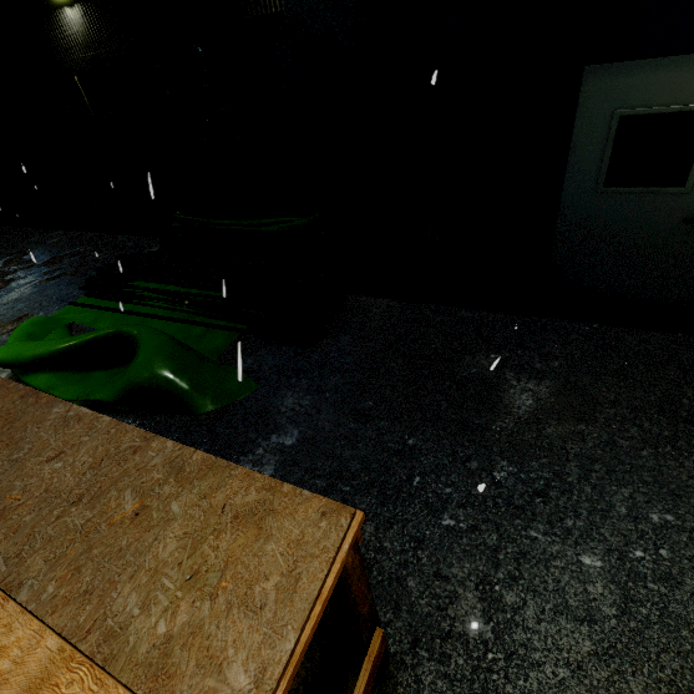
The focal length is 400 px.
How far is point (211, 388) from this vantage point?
459 cm

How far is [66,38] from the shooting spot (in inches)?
577

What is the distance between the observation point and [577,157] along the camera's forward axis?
4152 millimetres

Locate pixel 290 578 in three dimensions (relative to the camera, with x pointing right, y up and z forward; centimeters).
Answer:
(-18, -76, 131)

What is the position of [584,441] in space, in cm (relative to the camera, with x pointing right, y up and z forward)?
(212, -85, 352)

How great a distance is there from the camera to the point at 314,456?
3.84 m

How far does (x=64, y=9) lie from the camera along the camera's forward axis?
14.0 m

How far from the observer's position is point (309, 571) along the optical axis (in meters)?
1.32

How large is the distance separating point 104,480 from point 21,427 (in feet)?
2.46

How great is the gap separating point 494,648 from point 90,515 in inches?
96.5

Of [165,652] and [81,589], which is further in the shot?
[81,589]

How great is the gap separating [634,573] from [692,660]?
0.48 meters

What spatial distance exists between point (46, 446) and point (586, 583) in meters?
3.35

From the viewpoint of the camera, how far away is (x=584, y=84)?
3.77 m

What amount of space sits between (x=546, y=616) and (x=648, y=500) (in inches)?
49.7

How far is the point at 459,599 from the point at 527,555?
604 millimetres

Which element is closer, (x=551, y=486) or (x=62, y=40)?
(x=551, y=486)

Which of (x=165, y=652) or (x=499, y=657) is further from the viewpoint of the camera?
(x=499, y=657)

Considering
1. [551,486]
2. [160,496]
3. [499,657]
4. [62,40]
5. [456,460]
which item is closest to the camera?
[160,496]

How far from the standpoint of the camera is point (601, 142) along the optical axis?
157 inches

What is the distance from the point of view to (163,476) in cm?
172

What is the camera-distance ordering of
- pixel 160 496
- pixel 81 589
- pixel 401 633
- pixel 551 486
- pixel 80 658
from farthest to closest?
1. pixel 551 486
2. pixel 401 633
3. pixel 160 496
4. pixel 81 589
5. pixel 80 658

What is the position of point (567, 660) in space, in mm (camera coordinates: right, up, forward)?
(1323, -1886, 2387)
